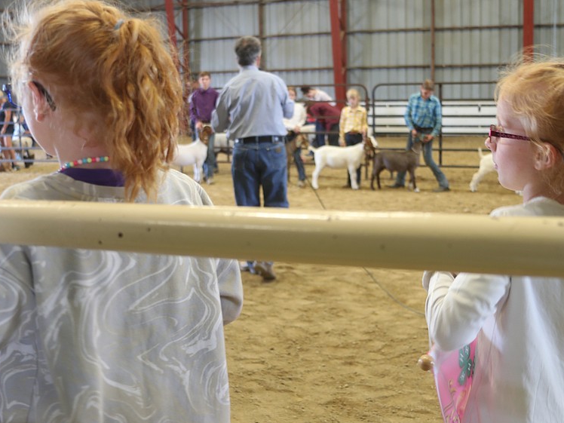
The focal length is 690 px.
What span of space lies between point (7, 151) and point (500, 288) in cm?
1340

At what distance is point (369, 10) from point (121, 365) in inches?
808

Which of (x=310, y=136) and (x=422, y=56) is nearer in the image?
(x=310, y=136)

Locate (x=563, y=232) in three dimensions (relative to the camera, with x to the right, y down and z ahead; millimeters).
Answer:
(259, 19, 632)

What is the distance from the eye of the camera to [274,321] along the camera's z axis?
13.6ft

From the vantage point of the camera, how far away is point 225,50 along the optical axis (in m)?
21.9

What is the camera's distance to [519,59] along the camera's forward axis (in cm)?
152

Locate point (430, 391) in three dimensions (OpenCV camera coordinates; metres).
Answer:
(0.66, 0.80, 3.08)

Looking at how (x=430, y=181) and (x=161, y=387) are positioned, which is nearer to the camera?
(x=161, y=387)

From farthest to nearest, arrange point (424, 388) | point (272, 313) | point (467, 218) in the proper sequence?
point (272, 313)
point (424, 388)
point (467, 218)

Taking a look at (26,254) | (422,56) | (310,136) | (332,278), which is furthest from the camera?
(422,56)

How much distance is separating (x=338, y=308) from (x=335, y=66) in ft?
48.7

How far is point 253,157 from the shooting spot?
5.02 m

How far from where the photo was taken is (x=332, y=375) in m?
3.30

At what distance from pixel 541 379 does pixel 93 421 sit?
740 millimetres

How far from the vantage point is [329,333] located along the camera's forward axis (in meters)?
3.93

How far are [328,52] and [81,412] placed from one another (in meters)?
20.6

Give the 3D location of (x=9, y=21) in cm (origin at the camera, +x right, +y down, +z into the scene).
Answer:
(-52, -36, 130)

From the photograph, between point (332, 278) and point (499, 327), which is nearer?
point (499, 327)

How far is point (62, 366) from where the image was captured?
1060 mm

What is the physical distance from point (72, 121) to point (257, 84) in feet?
13.0

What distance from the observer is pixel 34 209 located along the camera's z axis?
2.62 ft

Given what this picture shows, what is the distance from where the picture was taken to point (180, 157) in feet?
35.8
